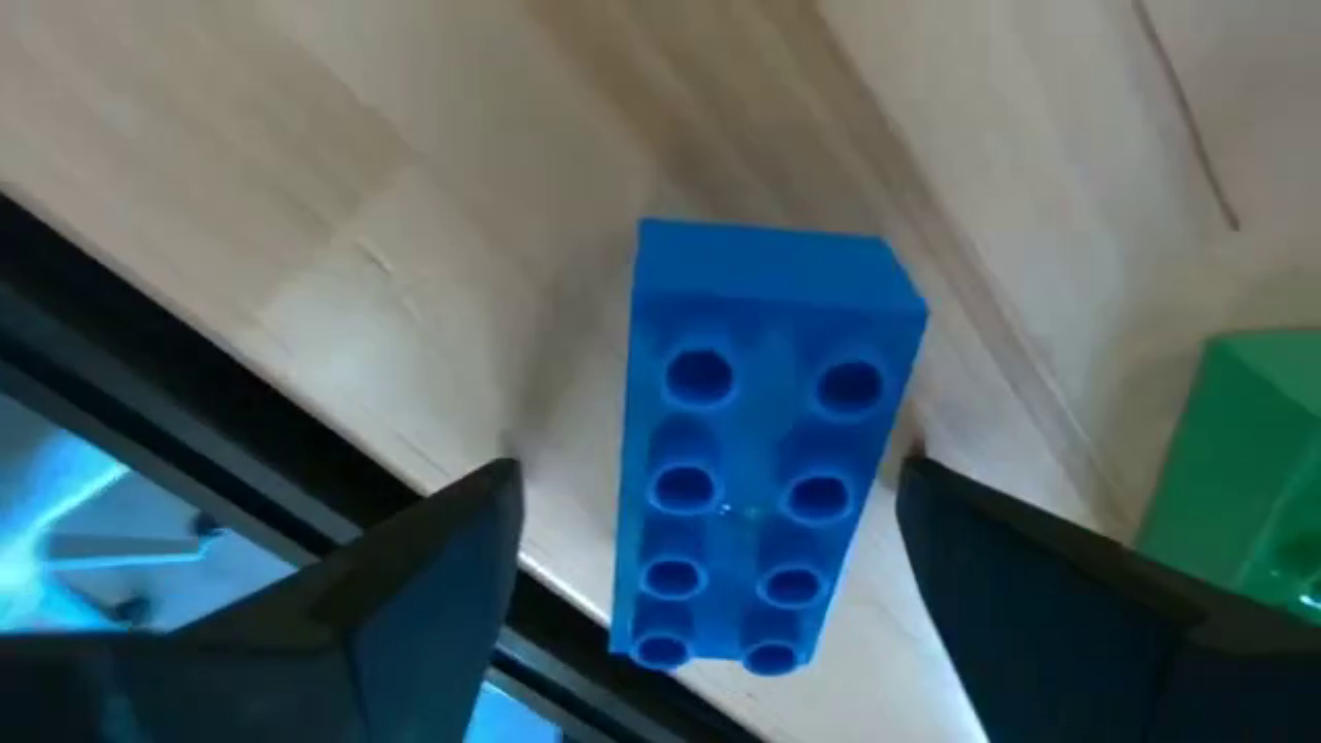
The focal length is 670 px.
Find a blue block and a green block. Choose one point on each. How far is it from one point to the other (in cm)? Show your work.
Blue block: pixel (764, 506), depth ≈ 8.8 cm
Green block: pixel (1239, 475), depth ≈ 9.3 cm
Offset in the image plane ≈ 6.8 cm
Depth offset = 9.3 - 8.8 = 0.5 cm
Total distance = √(offset in the image plane² + depth offset²) = √(6.8² + 0.5²) = 6.8 cm
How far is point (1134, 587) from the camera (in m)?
0.063
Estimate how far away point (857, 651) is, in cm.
13.4
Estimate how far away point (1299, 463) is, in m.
0.084
